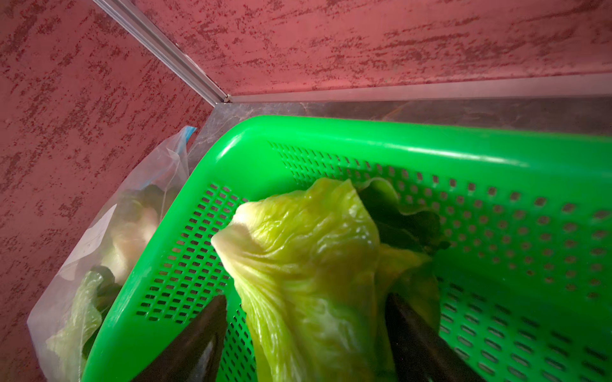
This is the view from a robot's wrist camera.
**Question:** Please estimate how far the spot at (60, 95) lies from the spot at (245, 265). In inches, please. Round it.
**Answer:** It's about 19 inches.

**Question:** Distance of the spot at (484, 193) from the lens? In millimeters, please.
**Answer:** I'd say 95 millimeters.

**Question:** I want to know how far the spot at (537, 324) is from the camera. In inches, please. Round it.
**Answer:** Close to 5 inches.

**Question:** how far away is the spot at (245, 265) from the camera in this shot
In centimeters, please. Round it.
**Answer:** 13 centimeters, roughly.

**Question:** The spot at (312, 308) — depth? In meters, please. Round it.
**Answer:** The spot at (312, 308) sits about 0.09 meters away.

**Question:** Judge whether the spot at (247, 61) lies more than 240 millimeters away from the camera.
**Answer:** Yes.

